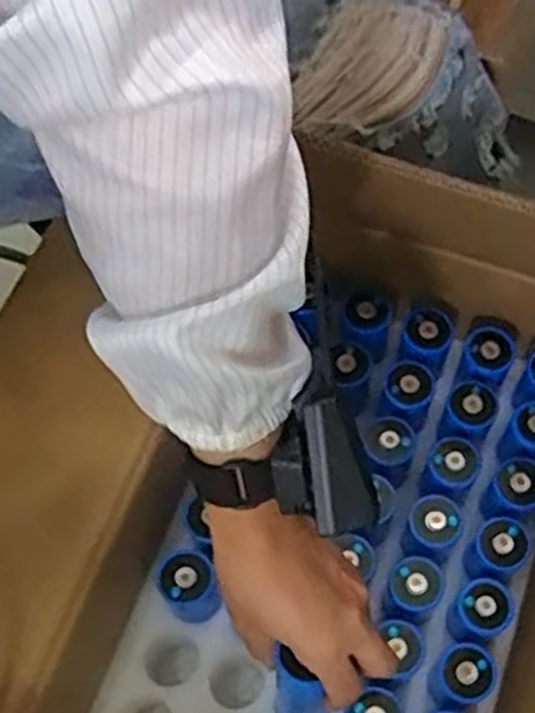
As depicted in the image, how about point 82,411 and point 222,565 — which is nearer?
point 222,565

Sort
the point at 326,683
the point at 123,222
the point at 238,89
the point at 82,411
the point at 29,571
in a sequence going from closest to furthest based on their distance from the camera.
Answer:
the point at 238,89 < the point at 123,222 < the point at 326,683 < the point at 29,571 < the point at 82,411

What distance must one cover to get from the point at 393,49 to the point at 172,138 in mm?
284

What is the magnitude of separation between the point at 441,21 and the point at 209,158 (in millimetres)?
315

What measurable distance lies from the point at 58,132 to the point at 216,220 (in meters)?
0.065

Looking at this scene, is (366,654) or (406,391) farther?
(406,391)

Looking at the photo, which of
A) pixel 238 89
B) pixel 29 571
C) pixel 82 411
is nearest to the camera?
pixel 238 89

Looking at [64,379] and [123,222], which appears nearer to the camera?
[123,222]

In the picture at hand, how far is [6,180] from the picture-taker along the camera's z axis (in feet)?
1.812

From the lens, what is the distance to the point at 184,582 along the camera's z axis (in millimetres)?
571

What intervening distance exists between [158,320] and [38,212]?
24.0 centimetres

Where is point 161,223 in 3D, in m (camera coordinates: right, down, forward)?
(-0.040, -0.050, 0.350)

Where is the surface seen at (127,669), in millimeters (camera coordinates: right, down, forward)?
(-102, 228, 594)

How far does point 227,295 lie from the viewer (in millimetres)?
364

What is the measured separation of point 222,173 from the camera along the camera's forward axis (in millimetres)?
341

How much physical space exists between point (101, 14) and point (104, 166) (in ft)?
0.223

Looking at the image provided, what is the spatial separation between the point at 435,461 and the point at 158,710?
11.87 inches

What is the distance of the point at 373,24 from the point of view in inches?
22.08

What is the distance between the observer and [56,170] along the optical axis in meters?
0.363

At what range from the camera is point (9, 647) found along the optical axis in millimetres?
497

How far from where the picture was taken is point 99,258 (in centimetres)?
37.7

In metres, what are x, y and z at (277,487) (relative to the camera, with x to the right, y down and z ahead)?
(0.005, 0.065, 0.407)

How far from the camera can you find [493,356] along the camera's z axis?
0.645 m
